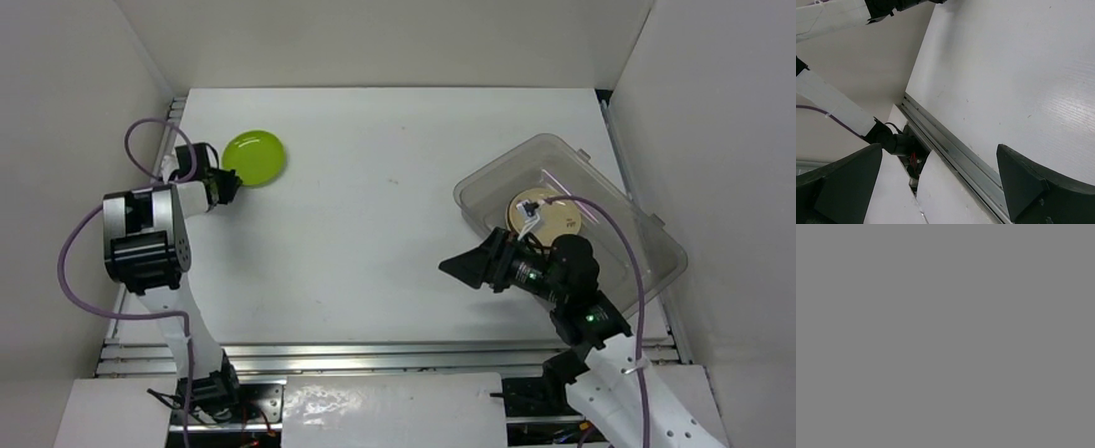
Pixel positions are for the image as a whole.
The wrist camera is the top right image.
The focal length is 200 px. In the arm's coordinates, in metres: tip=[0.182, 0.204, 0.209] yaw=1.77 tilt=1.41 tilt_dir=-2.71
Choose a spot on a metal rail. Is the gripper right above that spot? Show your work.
Metal rail: pixel (957, 160)
Spot straight below the gripper: (1069, 174)
Error right in the image ≈ -0.228 m
Error up in the image ≈ 0.063 m
Image right, in the arm's axes = (cos(yaw), sin(yaw)) = (cos(1.77), sin(1.77)) = (-0.198, 0.980)
Image up, in the arm's axes = (-sin(yaw), cos(yaw)) = (-0.980, -0.198)
Move = error right · image right + error up · image up = -0.228 · (-0.198, 0.980) + 0.063 · (-0.980, -0.198) = (-0.017, -0.236) m
New position = tip + move = (0.182, 0.204) + (-0.017, -0.236) = (0.165, -0.032) m
Length of the move = √((-0.017)² + (-0.236)²) = 0.237 m
Lined up (within 0.02 m)? 0.237 ≥ 0.02, so no
